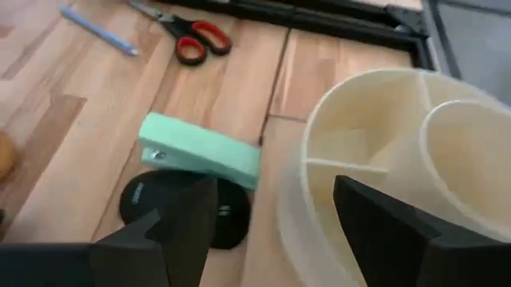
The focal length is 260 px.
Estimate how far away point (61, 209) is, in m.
0.23
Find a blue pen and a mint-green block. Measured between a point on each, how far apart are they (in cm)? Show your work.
Blue pen: pixel (69, 14), depth ≈ 35.2 cm
Mint-green block: pixel (201, 151), depth ≈ 22.1 cm
Offset across the image ≈ 27.7 cm
Depth offset = 35.2 − 22.1 = 13.1 cm
Straight-line distance = √(offset across the image² + depth offset²) = √(27.7² + 13.1²) = 30.6 cm
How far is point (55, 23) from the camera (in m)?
0.34
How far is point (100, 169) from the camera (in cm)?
25.3
